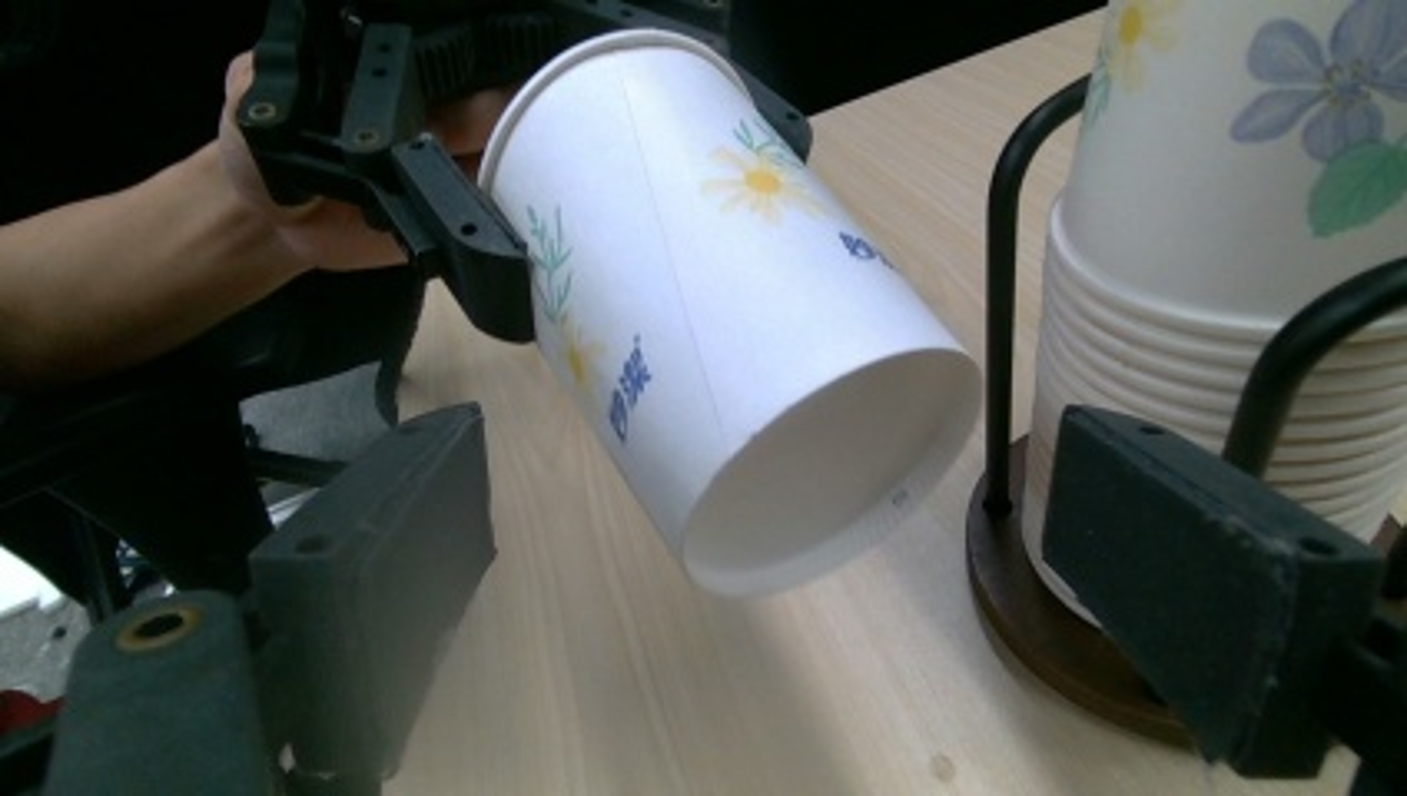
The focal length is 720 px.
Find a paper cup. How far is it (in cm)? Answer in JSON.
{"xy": [768, 376], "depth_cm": 9.2}
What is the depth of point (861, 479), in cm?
11.7
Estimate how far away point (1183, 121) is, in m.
0.109
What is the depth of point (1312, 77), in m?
0.096
